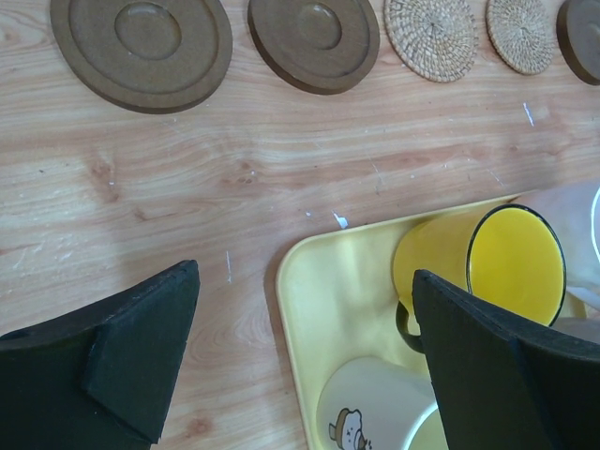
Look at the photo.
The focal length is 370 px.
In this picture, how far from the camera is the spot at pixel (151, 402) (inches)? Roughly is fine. The depth is 4 inches.
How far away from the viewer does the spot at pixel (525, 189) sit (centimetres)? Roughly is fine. That's 37 centimetres.
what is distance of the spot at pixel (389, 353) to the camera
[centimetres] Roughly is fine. 29 centimetres.
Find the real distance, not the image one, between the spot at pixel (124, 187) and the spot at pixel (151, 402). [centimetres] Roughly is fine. About 16 centimetres apart.
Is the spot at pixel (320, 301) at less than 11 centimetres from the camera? Nope.
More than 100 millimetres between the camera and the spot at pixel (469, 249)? Yep.
